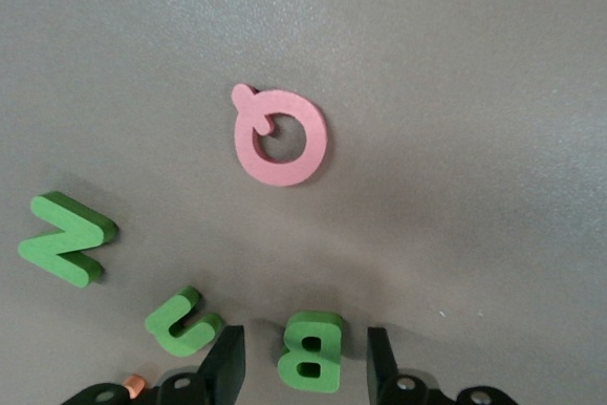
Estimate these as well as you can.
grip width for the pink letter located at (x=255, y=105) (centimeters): 3.2
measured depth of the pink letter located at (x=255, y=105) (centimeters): 13.7
